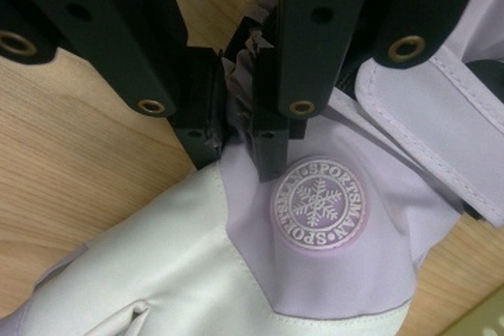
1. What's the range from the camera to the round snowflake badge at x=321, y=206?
It's about 3.5 inches away.
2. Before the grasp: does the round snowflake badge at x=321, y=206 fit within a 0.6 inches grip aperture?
No
